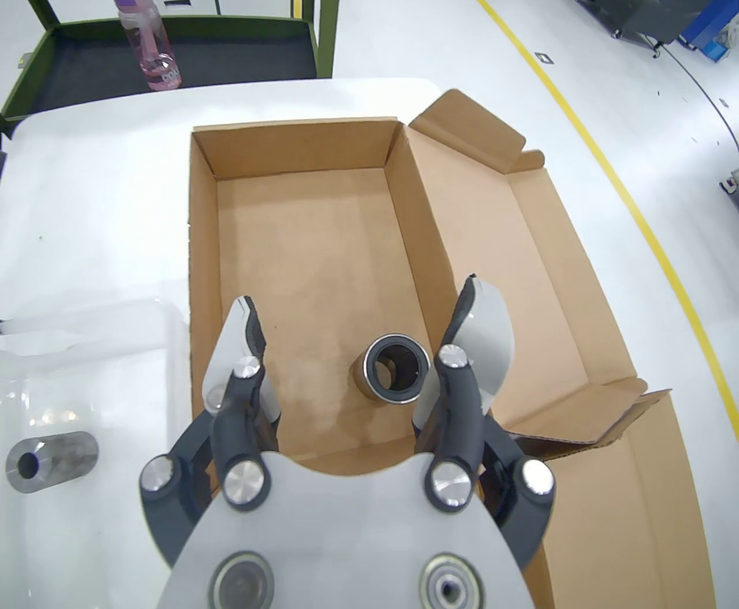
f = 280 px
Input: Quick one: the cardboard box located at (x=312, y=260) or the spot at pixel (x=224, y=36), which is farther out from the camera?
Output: the spot at pixel (x=224, y=36)
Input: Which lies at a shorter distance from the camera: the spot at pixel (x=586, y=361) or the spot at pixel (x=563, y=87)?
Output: the spot at pixel (x=586, y=361)
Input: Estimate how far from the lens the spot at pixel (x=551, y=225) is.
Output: 372 mm
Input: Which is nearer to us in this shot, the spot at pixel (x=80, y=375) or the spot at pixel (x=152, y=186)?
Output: the spot at pixel (x=80, y=375)
